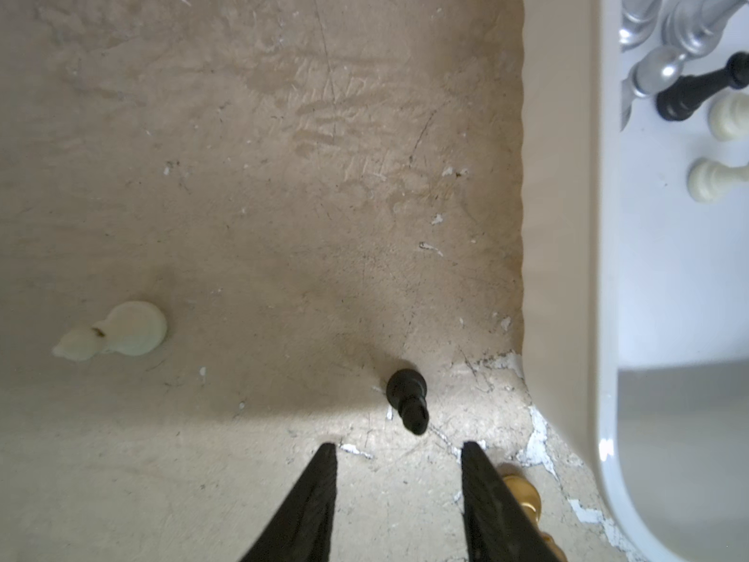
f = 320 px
Query: In a mirror-image copy of the picture, is the black pawn at pixel (406, 400) farther right than the cream pawn at pixel (118, 329)?
Result: no
Query: To correct an aim that landed on the black pawn at pixel (406, 400) when the cream pawn at pixel (118, 329) was the target, which way in the image should it move, right or left?
Result: left
